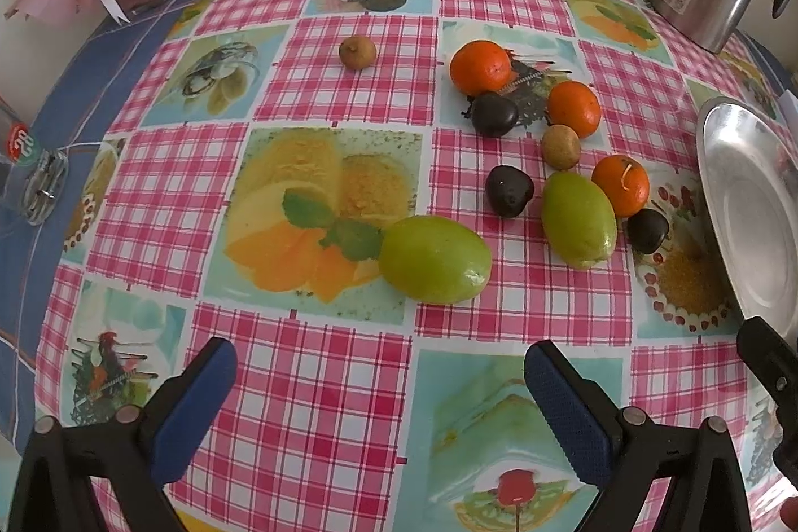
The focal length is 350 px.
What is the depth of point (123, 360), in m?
0.17
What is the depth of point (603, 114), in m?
0.20
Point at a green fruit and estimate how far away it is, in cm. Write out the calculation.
Pixel: (435, 260)
Edge pixels: (381, 247), (489, 274)
Apparent size = sqrt((489 - 381)^2 + (274 - 247)^2) = 111 px
Real size: about 4.8 cm
Depth = focal length * real size / apparent size = 350 * 4.8 / 111 = 15.1 cm
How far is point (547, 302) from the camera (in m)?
0.16
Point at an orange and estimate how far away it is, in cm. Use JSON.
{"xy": [620, 176], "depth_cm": 14.7}
